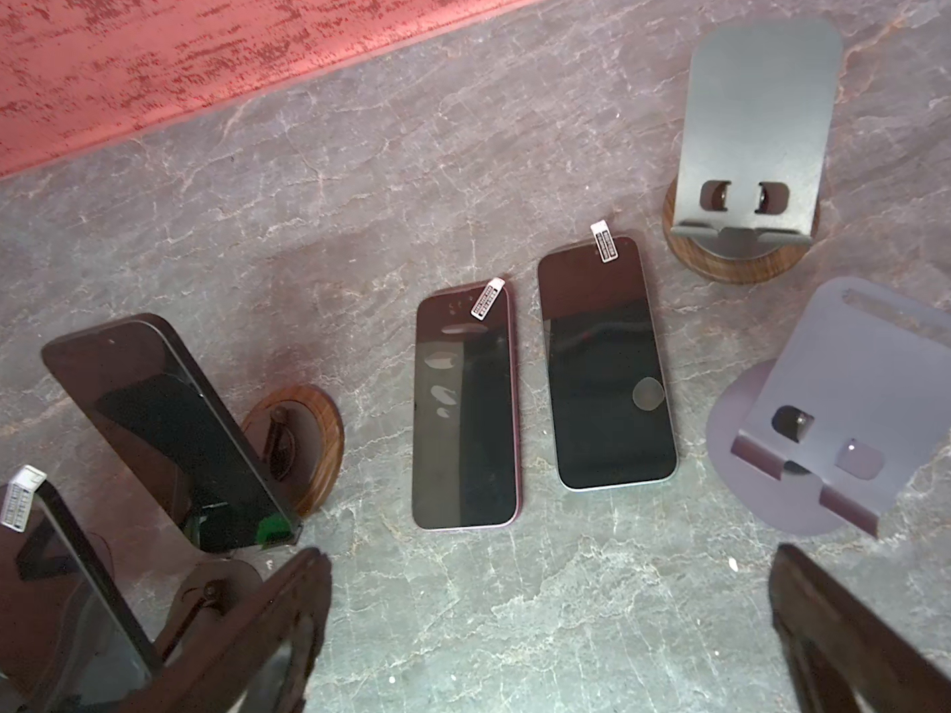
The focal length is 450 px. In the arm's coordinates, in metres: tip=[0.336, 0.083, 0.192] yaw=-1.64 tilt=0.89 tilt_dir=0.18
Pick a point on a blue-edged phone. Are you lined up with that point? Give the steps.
Blue-edged phone: at (606, 374)
Where the gripper would land, going straight down: (628, 537)
Error right in the picture ≈ -0.005 m
Error up in the picture ≈ 0.086 m
Picture right, in the arm's axes = (cos(yaw), sin(yaw)) = (cos(-1.64), sin(-1.64)) = (-0.069, -0.998)
Picture up, in the arm's axes = (-sin(yaw), cos(yaw)) = (0.998, -0.069)
Move = error right · picture right + error up · picture up = -0.005 · (-0.069, -0.998) + 0.086 · (0.998, -0.069) = (0.086, -0.001) m
New position = tip + move = (0.336, 0.083) + (0.086, -0.001) = (0.422, 0.082) m
Length of the move = √(0.086² + (-0.001)²) = 0.086 m
Lined up (within 0.02 m)? 0.086 ≥ 0.02, so no
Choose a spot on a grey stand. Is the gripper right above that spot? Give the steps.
Grey stand: at (754, 137)
Where the gripper would land, going straight down: (628, 537)
Error right in the picture ≈ 0.085 m
Error up in the picture ≈ 0.177 m
Picture right, in the arm's axes = (cos(yaw), sin(yaw)) = (cos(-1.64), sin(-1.64)) = (-0.069, -0.998)
Picture up, in the arm's axes = (-sin(yaw), cos(yaw)) = (0.998, -0.069)
Move = error right · picture right + error up · picture up = 0.085 · (-0.069, -0.998) + 0.177 · (0.998, -0.069) = (0.171, -0.097) m
New position = tip + move = (0.336, 0.083) + (0.171, -0.097) = (0.507, -0.014) m
Length of the move = √(0.171² + (-0.097)²) = 0.197 m
Lined up (within 0.02 m)? 0.197 ≥ 0.02, so no
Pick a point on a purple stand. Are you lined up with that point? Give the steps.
Purple stand: at (881, 388)
Where the gripper would land, going straight down: (628, 537)
Error right in the picture ≈ 0.108 m
Error up in the picture ≈ 0.053 m
Picture right, in the arm's axes = (cos(yaw), sin(yaw)) = (cos(-1.64), sin(-1.64)) = (-0.069, -0.998)
Picture up, in the arm's axes = (-sin(yaw), cos(yaw)) = (0.998, -0.069)
Move = error right · picture right + error up · picture up = 0.108 · (-0.069, -0.998) + 0.053 · (0.998, -0.069) = (0.045, -0.111) m
New position = tip + move = (0.336, 0.083) + (0.045, -0.111) = (0.381, -0.028) m
Length of the move = √(0.045² + (-0.111)²) = 0.120 m
Lined up (within 0.02 m)? 0.120 ≥ 0.02, so no
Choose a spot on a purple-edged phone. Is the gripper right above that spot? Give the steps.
Purple-edged phone: at (466, 408)
Where the gripper would land, going straight down: (628, 537)
Error right in the picture ≈ -0.098 m
Error up in the picture ≈ 0.071 m
Picture right, in the arm's axes = (cos(yaw), sin(yaw)) = (cos(-1.64), sin(-1.64)) = (-0.069, -0.998)
Picture up, in the arm's axes = (-sin(yaw), cos(yaw)) = (0.998, -0.069)
Move = error right · picture right + error up · picture up = -0.098 · (-0.069, -0.998) + 0.071 · (0.998, -0.069) = (0.078, 0.093) m
New position = tip + move = (0.336, 0.083) + (0.078, 0.093) = (0.414, 0.176) m
Length of the move = √(0.078² + 0.093²) = 0.121 m
Lined up (within 0.02 m)? 0.121 ≥ 0.02, so no
